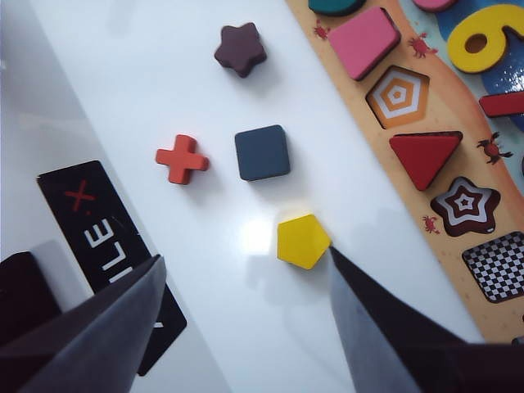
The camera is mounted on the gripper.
Input: Before I do anything, I need to know how wide the yellow pentagon at (304, 241) is. Answer in a sentence.
Output: I'd say 1.3 inches.
